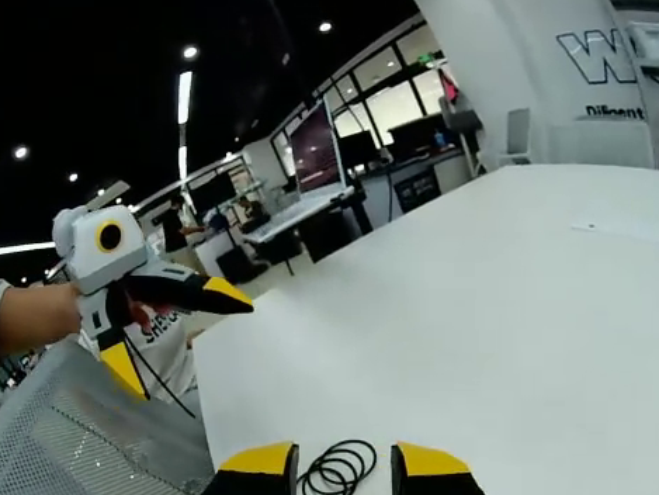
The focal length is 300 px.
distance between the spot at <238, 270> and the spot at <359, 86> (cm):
295.1
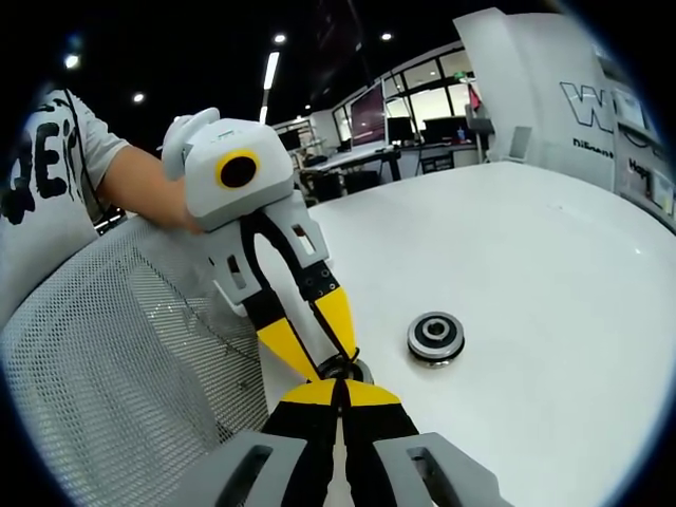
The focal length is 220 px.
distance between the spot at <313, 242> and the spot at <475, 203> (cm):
39.6
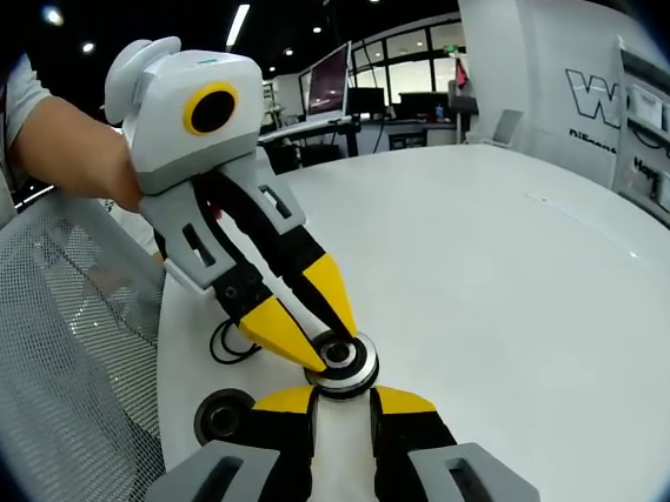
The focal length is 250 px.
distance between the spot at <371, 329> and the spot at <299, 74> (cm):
564.6
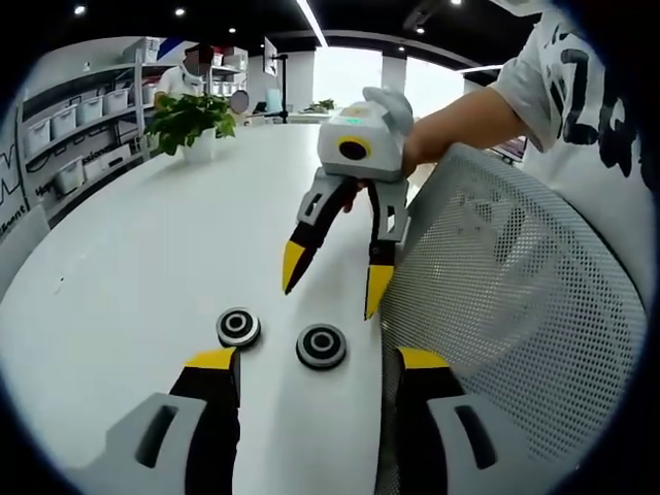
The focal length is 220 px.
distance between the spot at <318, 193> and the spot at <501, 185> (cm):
18.8
